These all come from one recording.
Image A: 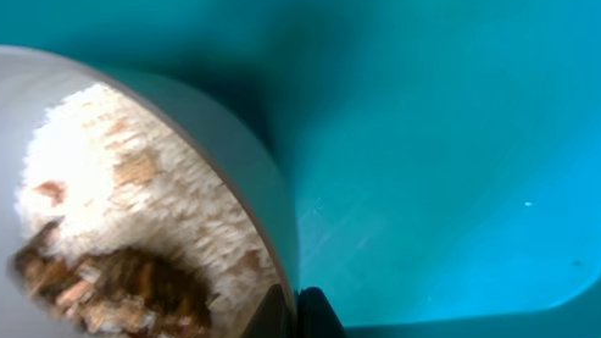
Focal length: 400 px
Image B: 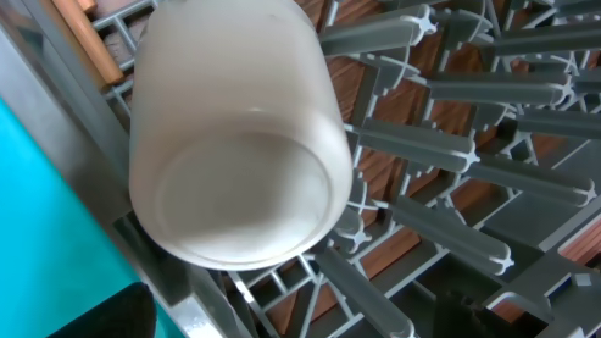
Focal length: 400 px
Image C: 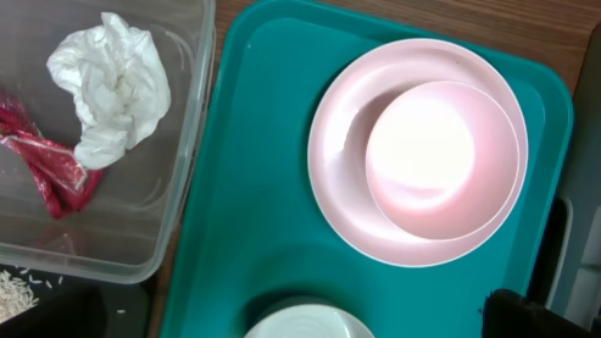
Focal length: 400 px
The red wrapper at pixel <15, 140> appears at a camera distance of 27.2 cm.
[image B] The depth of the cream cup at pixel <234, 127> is 9.0 cm.
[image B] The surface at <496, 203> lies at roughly 26.5 cm from the camera.
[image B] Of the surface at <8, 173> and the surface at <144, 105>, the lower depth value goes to the surface at <144, 105>.
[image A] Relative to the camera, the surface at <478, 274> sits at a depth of 16.1 cm.
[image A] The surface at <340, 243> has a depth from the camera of 15.6 cm.
